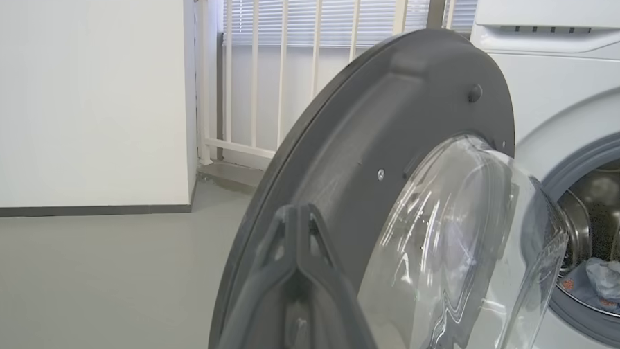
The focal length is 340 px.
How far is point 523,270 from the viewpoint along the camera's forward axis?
25.4 centimetres

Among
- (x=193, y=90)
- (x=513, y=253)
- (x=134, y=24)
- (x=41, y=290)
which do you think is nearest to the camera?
(x=513, y=253)

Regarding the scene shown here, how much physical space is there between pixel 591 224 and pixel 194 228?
1171 mm

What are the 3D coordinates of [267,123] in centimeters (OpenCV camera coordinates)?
(-18.6, -22.4, 148.4)

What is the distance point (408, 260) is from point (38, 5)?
4.672ft

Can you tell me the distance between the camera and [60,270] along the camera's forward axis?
0.961 meters

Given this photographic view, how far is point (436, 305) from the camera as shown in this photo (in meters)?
0.218

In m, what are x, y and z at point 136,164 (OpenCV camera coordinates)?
(-0.662, -0.038, 1.277)

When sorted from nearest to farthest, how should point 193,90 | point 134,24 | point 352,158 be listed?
1. point 352,158
2. point 134,24
3. point 193,90

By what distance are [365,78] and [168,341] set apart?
0.783 meters

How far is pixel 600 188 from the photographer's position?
679mm

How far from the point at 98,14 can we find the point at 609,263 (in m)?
1.506

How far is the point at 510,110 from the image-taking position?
31.9cm

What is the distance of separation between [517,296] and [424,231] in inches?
4.04

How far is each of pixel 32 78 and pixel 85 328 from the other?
2.912 feet

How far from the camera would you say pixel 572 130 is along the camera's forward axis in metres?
0.440

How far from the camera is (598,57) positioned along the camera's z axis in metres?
0.393

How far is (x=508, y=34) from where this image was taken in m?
0.445

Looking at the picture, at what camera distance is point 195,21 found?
1416 millimetres

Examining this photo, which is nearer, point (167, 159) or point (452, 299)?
point (452, 299)

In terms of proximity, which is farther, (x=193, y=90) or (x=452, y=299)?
(x=193, y=90)

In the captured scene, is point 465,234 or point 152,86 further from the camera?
point 152,86

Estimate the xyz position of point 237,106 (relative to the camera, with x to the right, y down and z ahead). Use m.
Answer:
(-0.332, -0.311, 1.544)
